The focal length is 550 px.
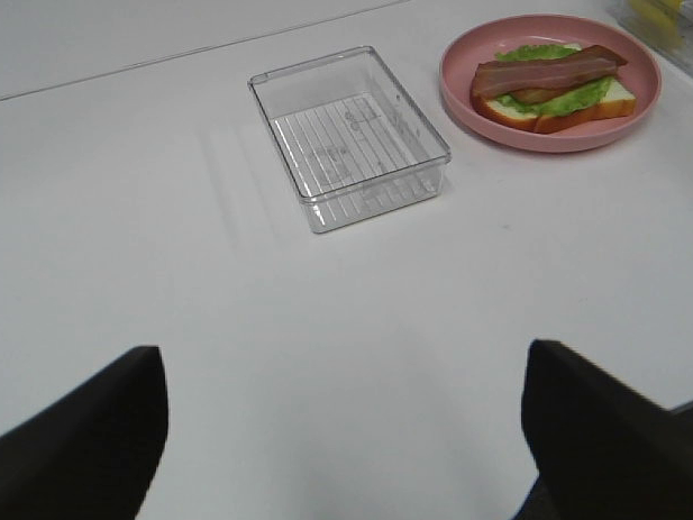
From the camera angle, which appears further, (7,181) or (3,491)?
(7,181)

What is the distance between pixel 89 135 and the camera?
1.912ft

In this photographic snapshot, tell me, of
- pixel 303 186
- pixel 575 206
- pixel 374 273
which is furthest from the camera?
pixel 303 186

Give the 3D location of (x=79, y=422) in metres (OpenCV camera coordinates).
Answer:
(-0.041, 0.025, 0.086)

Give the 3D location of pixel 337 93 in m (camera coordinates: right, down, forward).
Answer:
(-0.010, -0.178, 0.587)

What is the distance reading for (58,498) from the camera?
79 mm

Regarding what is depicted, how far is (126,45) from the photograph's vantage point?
0.69m

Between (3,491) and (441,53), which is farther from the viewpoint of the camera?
(441,53)

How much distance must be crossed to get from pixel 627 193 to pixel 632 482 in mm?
453

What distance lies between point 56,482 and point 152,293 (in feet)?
1.27

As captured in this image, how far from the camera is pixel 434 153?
0.49 meters

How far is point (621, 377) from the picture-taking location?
1.239 ft

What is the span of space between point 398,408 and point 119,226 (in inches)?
11.68

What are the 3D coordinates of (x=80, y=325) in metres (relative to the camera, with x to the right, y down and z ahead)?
(-0.206, 0.050, 0.434)

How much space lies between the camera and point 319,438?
0.36 m

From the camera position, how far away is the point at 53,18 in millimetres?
748

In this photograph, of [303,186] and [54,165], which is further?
[54,165]

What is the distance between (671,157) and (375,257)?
0.942 feet

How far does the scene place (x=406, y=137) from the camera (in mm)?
537

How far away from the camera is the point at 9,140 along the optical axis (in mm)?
585

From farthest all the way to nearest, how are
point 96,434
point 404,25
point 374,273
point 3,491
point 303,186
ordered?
point 404,25 > point 303,186 > point 374,273 > point 96,434 > point 3,491

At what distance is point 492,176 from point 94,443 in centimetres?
46.2

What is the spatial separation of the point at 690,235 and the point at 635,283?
0.237 ft
